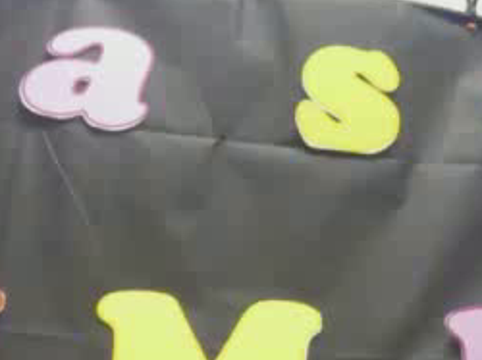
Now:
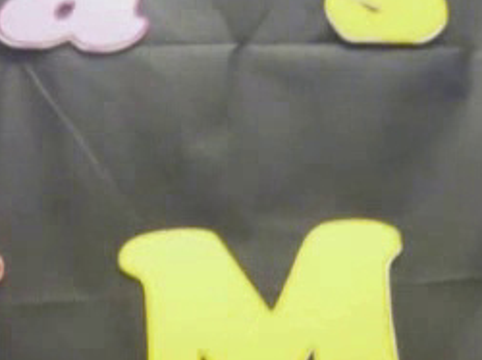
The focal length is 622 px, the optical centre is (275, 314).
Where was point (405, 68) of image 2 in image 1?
[353, 175]
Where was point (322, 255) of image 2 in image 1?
[257, 326]
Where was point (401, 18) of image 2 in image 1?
[358, 130]
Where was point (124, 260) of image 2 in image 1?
[101, 310]
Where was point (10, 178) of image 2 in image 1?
[19, 226]
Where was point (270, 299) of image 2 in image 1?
[211, 356]
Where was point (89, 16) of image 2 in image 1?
[100, 95]
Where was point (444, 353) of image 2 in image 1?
out of view
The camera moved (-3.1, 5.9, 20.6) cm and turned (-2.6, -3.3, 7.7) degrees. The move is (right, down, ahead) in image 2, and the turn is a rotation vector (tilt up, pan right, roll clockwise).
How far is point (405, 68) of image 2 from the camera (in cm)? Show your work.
Same point in image 1: (353, 175)
Lens distortion: too large to triangulate
Estimated depth ≈ 79.1 cm
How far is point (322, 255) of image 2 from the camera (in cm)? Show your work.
Same point in image 1: (257, 326)
Lens distortion: too large to triangulate
Estimated depth ≈ 75.6 cm
